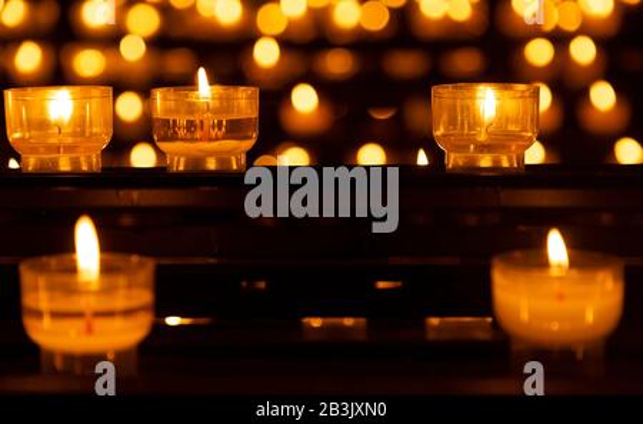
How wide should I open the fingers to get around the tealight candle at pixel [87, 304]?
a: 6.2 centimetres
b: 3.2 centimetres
a
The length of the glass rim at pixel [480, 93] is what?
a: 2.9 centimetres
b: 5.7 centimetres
b
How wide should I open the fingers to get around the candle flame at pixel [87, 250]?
1.0 centimetres.
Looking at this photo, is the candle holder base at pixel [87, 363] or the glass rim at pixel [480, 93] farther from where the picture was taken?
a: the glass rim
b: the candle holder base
a
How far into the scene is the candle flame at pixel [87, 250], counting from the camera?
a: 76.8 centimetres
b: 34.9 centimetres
a
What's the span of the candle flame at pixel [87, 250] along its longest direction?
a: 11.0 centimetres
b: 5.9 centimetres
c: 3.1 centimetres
c
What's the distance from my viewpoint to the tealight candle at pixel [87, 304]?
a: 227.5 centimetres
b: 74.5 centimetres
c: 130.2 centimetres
b
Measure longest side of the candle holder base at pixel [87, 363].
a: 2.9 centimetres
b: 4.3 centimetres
b
